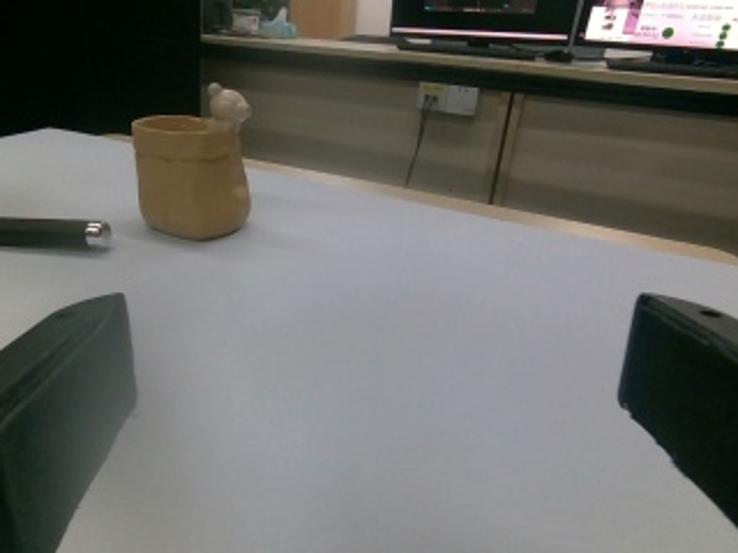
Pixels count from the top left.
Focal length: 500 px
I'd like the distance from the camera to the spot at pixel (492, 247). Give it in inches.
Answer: Approximately 15.5 in.
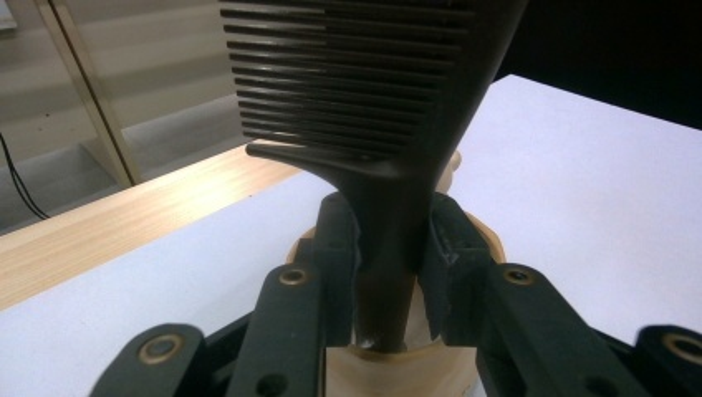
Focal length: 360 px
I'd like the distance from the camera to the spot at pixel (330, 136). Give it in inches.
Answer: Approximately 3.2 in.
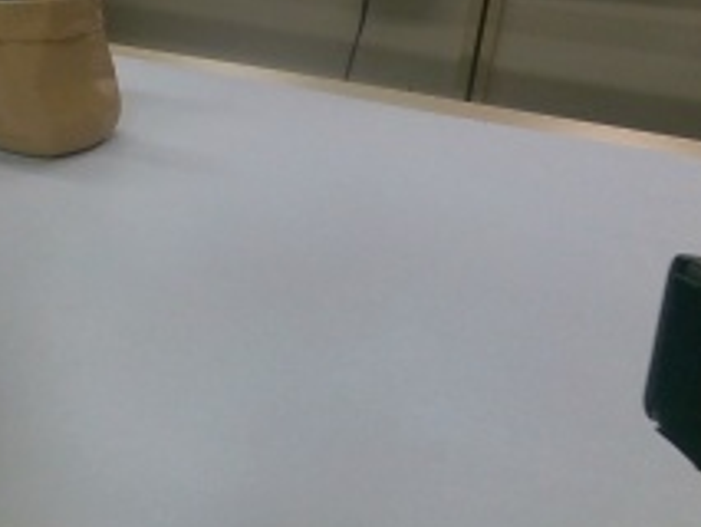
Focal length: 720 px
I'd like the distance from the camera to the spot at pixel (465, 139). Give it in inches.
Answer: Approximately 16.4 in.
